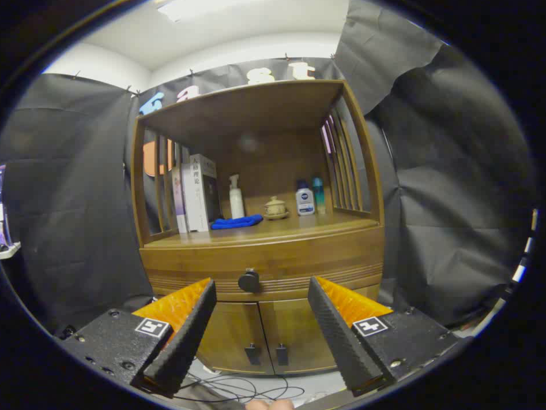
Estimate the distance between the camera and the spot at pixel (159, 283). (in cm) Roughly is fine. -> 34 cm
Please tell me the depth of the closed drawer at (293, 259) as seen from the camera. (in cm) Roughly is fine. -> 33 cm
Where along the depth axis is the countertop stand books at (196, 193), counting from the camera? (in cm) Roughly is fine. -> 53 cm
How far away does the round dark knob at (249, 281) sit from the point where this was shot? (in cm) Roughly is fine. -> 30 cm
